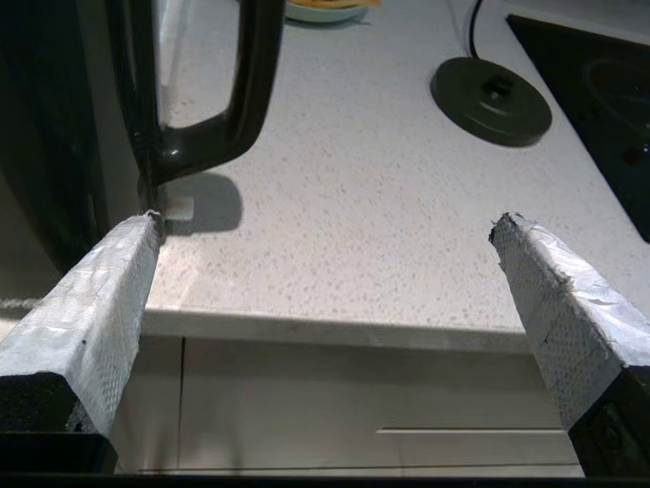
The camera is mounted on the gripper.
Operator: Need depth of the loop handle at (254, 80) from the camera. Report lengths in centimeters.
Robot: ~20.7 cm
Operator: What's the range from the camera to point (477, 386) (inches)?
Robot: ~20.3 in
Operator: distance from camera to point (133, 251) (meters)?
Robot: ~0.100 m
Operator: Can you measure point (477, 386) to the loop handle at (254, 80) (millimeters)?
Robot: ~444 mm
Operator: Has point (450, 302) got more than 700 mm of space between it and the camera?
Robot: nope
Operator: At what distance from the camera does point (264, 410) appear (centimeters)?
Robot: ~53.9 cm
